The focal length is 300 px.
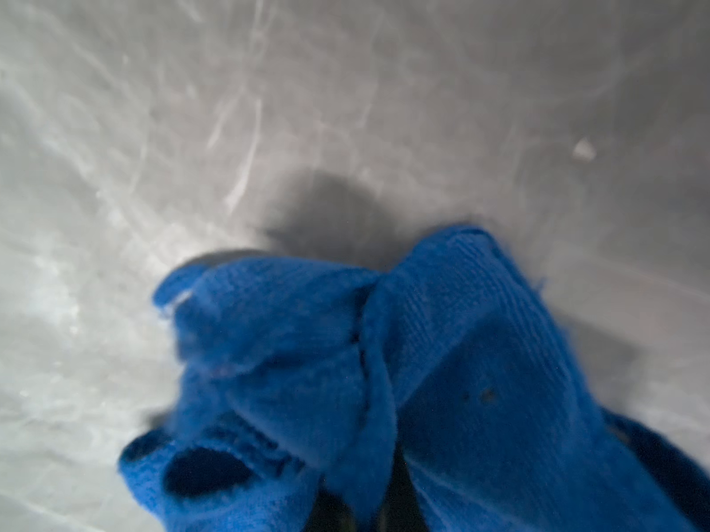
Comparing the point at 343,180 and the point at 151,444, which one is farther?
the point at 151,444

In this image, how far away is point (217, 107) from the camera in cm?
6.3

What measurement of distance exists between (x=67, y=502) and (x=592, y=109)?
179 millimetres

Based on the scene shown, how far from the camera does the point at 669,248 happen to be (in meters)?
0.076

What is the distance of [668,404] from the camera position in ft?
0.308

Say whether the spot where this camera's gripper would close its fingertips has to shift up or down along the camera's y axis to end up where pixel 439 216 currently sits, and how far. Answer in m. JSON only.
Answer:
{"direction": "up", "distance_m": 0.060}

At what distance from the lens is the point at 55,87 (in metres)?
0.061

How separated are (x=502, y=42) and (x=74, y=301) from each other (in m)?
0.115

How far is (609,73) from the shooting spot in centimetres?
6.4

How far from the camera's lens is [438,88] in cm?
6.3

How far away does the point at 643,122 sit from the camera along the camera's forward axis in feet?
0.219

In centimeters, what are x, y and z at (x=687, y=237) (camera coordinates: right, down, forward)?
(8.4, -0.7, 7.6)

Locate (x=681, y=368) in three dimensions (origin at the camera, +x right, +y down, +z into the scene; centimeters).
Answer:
(9.6, 2.8, 8.9)

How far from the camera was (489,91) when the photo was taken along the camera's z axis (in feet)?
0.208

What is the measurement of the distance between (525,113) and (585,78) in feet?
0.050

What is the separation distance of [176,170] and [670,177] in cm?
11.6

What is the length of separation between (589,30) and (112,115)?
0.101 meters

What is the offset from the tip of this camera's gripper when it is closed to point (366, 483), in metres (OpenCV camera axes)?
(0.002, -0.008, -0.035)

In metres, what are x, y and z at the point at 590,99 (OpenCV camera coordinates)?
(0.053, -0.035, 0.066)

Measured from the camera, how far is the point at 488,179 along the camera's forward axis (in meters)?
0.070

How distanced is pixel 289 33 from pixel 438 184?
4.4 centimetres

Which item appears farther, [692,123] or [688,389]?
[688,389]

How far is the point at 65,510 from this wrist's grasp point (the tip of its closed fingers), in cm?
9.6

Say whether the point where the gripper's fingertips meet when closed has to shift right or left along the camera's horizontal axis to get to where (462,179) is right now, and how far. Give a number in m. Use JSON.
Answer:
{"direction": "right", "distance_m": 0.025}
